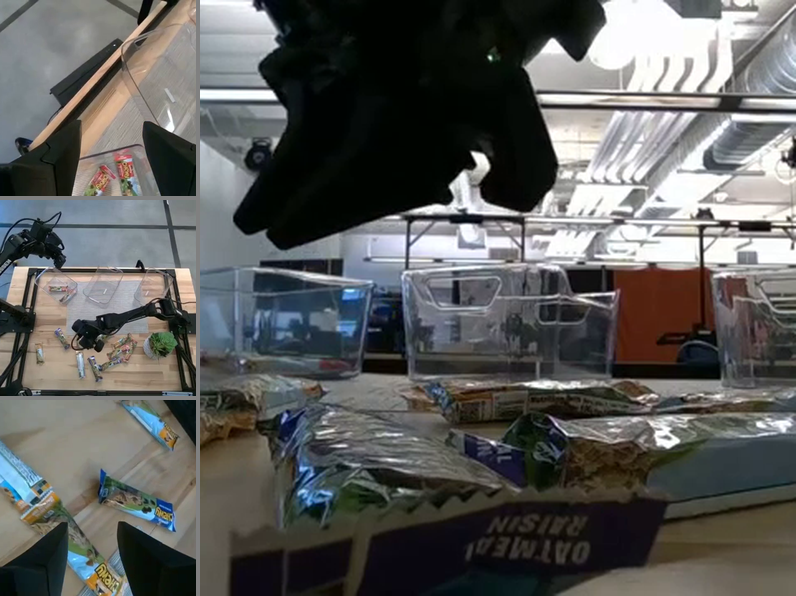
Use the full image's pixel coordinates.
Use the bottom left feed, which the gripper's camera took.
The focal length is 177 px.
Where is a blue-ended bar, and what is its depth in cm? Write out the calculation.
Location: (138, 503)
Opposite edges: (131, 514), (142, 492)
Span in pixels = √((142 − 131)² + (514 − 492)²) = 25 px
Actual span ≈ 3.2 cm
Distance = focal length × actual span / span in pixels = 177 × 3.2 / 25 = 22.7 cm
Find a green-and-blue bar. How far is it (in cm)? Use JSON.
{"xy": [86, 558], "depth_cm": 17.1}
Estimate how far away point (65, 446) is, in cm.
21.5
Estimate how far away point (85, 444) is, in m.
0.227
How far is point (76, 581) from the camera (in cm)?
17.9
